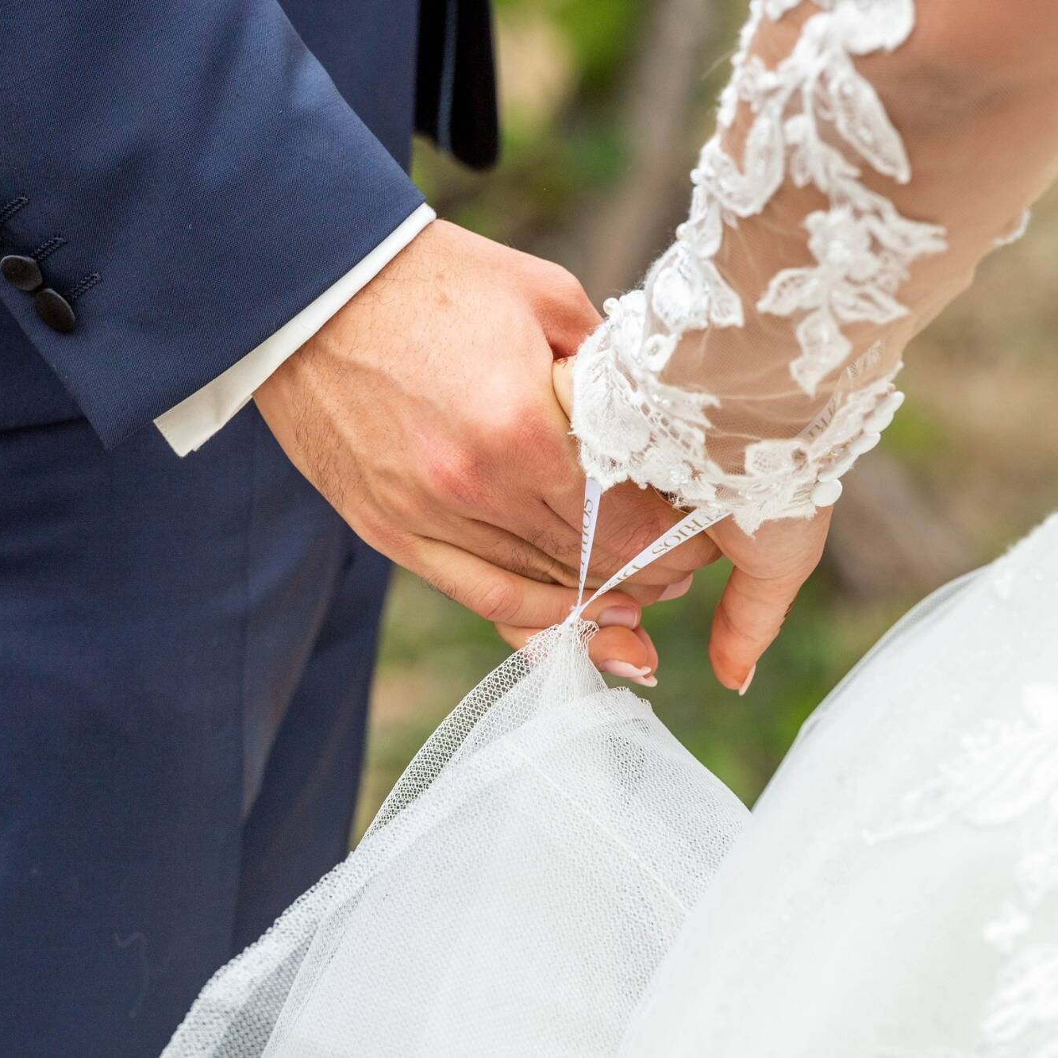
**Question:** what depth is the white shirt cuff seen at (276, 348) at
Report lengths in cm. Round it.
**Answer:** 67 centimeters

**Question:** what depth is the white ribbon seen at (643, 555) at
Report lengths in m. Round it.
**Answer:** 0.67 meters

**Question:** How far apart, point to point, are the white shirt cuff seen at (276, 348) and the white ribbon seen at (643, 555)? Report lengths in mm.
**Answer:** 133 millimeters

